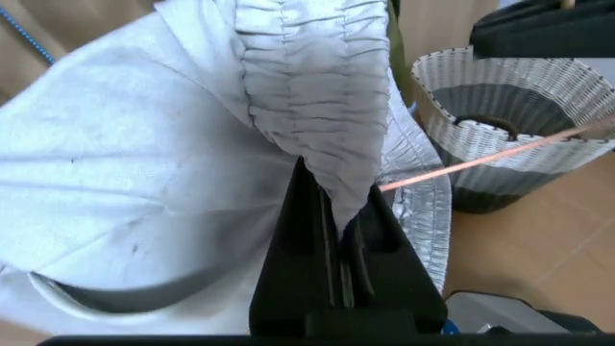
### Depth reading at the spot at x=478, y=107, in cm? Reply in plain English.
The camera is 105.4 centimetres from the spot at x=478, y=107.

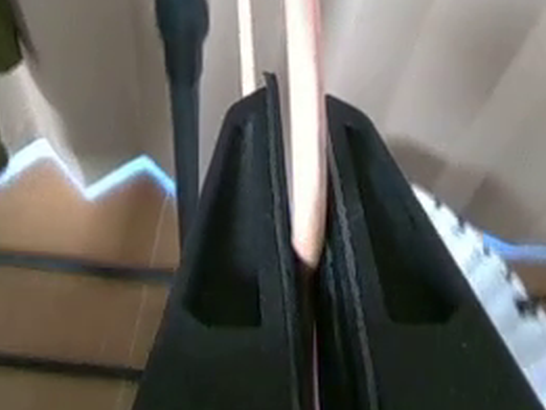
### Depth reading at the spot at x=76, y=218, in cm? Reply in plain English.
The camera is 110.4 centimetres from the spot at x=76, y=218.

